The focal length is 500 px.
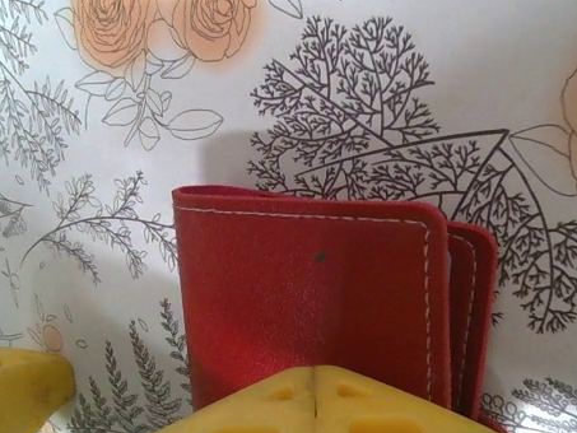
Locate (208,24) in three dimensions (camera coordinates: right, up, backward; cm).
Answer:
(-2.1, 5.0, -13.0)

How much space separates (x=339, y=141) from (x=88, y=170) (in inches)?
3.79

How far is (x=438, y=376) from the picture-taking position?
0.089 meters

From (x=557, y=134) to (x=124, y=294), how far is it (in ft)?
0.454

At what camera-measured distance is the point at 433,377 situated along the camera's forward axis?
0.089 metres

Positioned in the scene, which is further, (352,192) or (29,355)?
(29,355)

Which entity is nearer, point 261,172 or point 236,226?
point 236,226

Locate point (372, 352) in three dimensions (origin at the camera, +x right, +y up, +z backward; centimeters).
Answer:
(1.6, -2.5, -9.3)

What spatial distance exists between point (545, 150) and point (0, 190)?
0.200 metres

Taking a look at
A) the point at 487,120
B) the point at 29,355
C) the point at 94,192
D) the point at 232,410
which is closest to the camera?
the point at 232,410

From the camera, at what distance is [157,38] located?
14.1cm

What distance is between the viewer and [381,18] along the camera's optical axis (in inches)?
4.07

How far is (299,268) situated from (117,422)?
0.127 meters

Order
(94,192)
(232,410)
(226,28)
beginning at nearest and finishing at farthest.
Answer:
(232,410)
(226,28)
(94,192)

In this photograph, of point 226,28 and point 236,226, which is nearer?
point 236,226

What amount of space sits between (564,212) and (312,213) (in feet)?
0.154

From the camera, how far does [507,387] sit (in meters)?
0.102

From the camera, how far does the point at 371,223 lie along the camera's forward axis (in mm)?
89

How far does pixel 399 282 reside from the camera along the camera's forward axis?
8.8 cm

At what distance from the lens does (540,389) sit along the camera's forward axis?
0.098m

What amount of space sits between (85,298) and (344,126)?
12.2 cm

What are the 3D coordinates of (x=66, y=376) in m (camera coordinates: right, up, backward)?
(-0.085, -0.061, -0.195)

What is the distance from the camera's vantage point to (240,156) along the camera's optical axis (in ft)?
0.431
